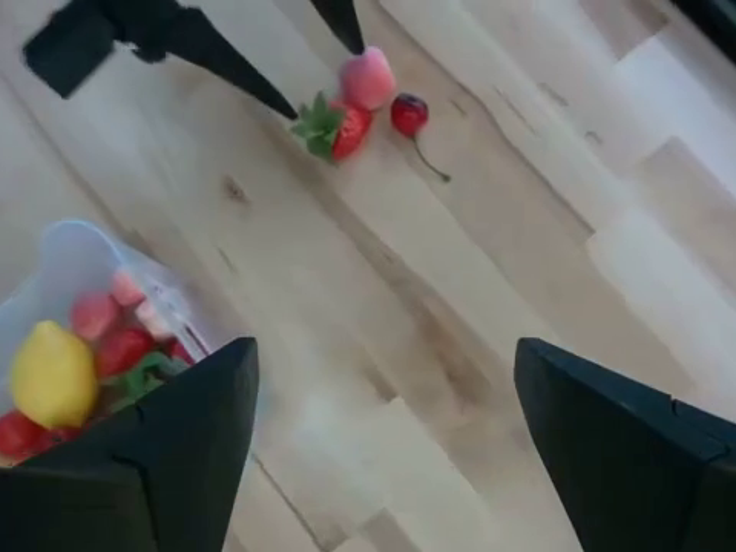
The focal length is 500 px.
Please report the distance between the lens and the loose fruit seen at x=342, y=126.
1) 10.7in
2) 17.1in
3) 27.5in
1
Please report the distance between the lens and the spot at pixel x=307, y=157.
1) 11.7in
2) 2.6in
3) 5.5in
1
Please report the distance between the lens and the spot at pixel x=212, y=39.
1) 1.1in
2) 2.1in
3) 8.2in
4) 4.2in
3
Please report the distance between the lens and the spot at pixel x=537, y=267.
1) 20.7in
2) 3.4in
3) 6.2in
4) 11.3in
4
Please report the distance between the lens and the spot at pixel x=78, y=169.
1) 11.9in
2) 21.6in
1
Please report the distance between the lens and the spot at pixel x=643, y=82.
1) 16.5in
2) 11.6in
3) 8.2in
2
